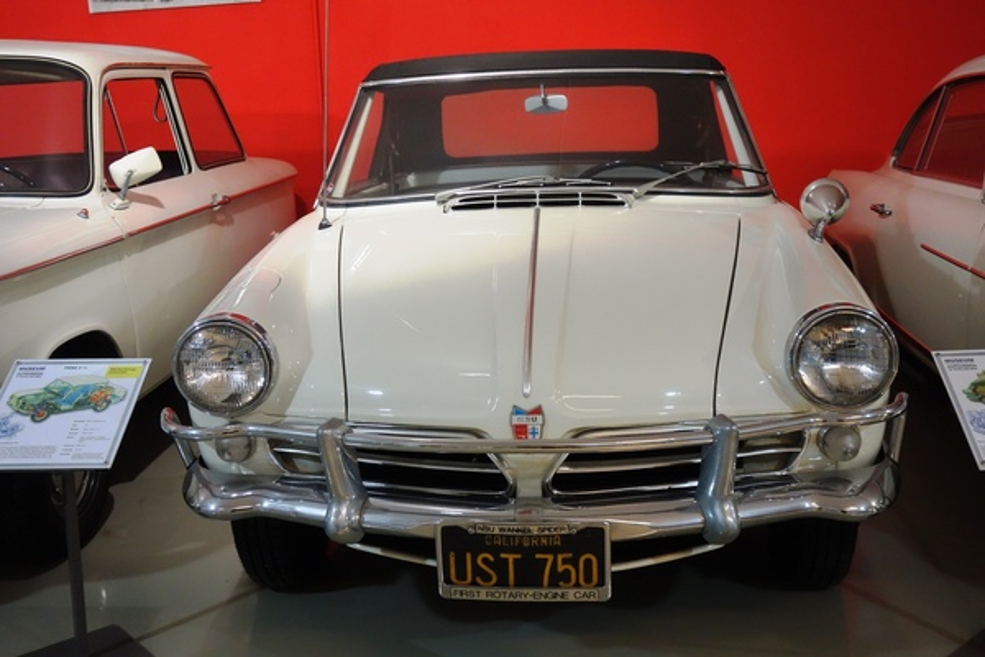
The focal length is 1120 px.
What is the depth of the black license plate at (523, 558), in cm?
205.4
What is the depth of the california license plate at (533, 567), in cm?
205.4
